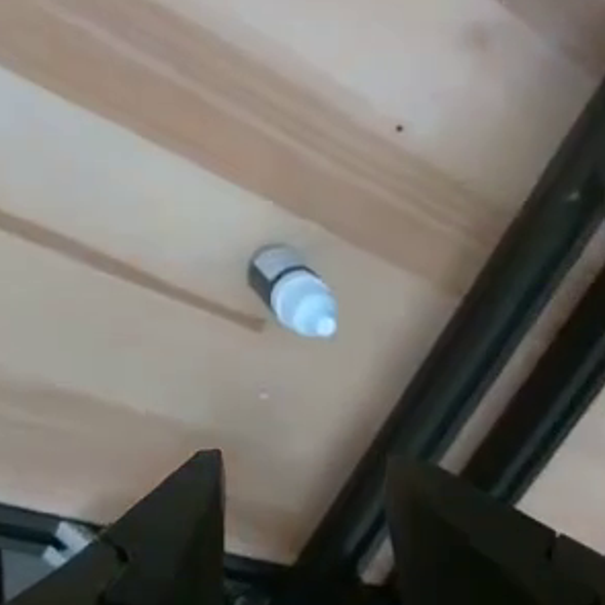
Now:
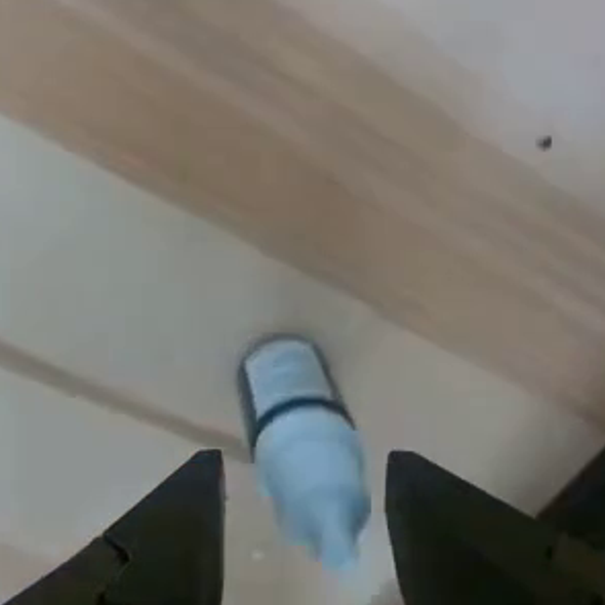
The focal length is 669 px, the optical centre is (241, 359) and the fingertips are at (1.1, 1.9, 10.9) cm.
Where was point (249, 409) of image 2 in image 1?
[264, 281]
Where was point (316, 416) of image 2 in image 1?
[305, 271]
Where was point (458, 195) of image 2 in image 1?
[358, 160]
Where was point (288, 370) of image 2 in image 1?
[280, 259]
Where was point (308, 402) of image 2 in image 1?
[297, 268]
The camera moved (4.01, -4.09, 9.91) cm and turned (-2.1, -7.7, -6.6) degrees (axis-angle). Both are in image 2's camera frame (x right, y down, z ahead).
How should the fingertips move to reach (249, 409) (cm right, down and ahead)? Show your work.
In image 1: (264, 281)
Lens distortion: small
Corrected for the turn = (264, 281) rotated by (2.1, 7.7, 6.6) degrees = (366, 263)
Disparity in y = 263 - 409 = -146 px
Pixels from centre = 263 - 359 = -96 px
Depth = (focal length * move down - pixels from centre * move ahead) / disparity = (669 * (-4.09) - (-96) * 9.91) / (-146) = (-2736.21 - (-951.36)) / (-146) = -1784.85 / (-146) = 12.2 cm
Right of the camera = (x - centre x) * depth / focal length = (249 - 241) * 12.2 / 669 = 0.1 cm
Down from the camera = (y - centre y) * depth / focal length = (409 - 359) * 12.2 / 669 = 0.9 cm
Offset = (right, down, depth) - fingertips = (0.1, 0.9, 12.2) - (1.1, 1.9, 10.9) = (-1.0, -1.0, 1.3) cm
Would the fingertips close on that exact spot? no
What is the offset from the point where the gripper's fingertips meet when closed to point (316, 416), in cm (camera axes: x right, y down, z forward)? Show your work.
In image 1: (305, 271)
Lens distortion: small
Corrected for the turn = (305, 271) rotated by (2.1, 7.7, 6.6) degrees = (409, 257)
Disparity in y = 257 - 416 = -159 px
Pixels from centre = 257 - 359 = -102 px
Depth = (focal length * move down - pixels from centre * move ahead) / disparity = (669 * (-4.09) - (-102) * 9.91) / (-159) = (-2736.21 - (-1010.82)) / (-159) = -1725.39 / (-159) = 10.9 cm
Right of the camera = (x - centre x) * depth / focal length = (316 - 241) * 10.9 / 669 = 1.2 cm
Down from the camera = (y - centre y) * depth / focal length = (416 - 359) * 10.9 / 669 = 0.9 cm
Offset = (right, down, depth) - fingertips = (1.2, 0.9, 10.9) - (1.1, 1.9, 10.9) = (0.1, -1.0, 0.0) cm
Would the fingertips close on that exact spot? yes
